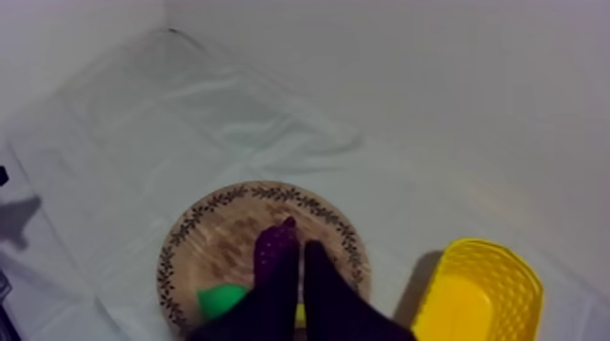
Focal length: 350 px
need distance point (x=26, y=270) to point (x=422, y=296)
Report lengths in centimeters. Round it. The Euclidean distance from point (x=26, y=270) to point (x=422, y=296) measures 64 cm.
Pick the farther one: point (x=226, y=127) or point (x=173, y=219). As for point (x=226, y=127) and point (x=173, y=219), the farther away is point (x=226, y=127).
From where this photo was taken, how far away is point (x=422, y=296)? Report lengths in centimeters. Round it. From where the picture was taken, point (x=422, y=296) is about 49 cm away.
